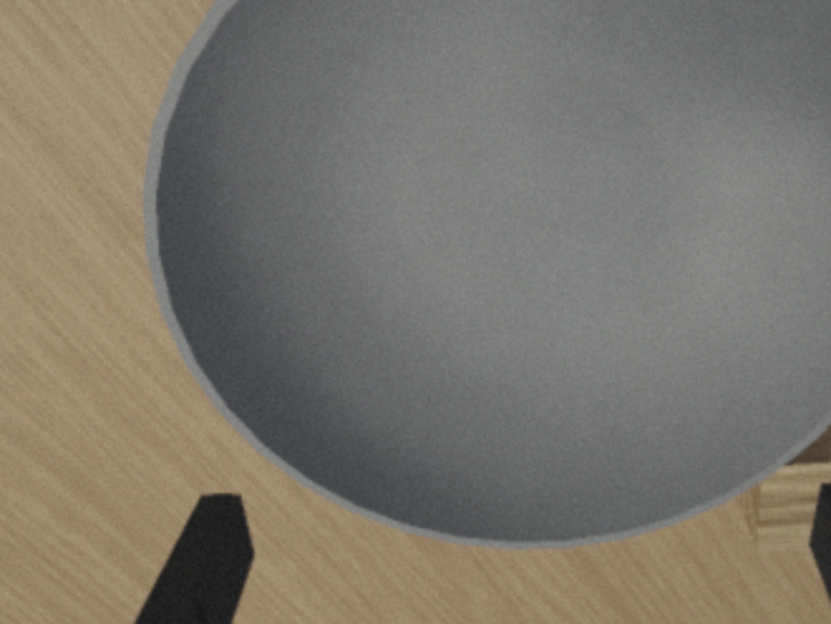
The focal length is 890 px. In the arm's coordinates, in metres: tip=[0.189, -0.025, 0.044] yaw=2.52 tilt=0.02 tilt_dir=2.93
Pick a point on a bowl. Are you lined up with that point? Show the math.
Bowl: pixel (535, 200)
Spot straight below the gripper: (516, 177)
Error right in the image ≈ 0.005 m
Error up in the image ≈ -0.007 m
Image right, in the arm's axes = (cos(yaw), sin(yaw)) = (cos(2.52), sin(2.52)) = (-0.813, 0.582)
Image up, in the arm's axes = (-sin(yaw), cos(yaw)) = (-0.582, -0.813)
Move = error right × image right + error up × image up = 0.005 × (-0.813, 0.582) + (-0.007) × (-0.582, -0.813) = (0.000, 0.009) m
Goal = tip + move = (0.189, -0.025) + (0.000, 0.009) = (0.189, -0.016) m
Length of the move = √(0.000² + 0.009²) = 0.009 m
Lined up (within 0.02 m)? 0.009 < 0.02, so yes
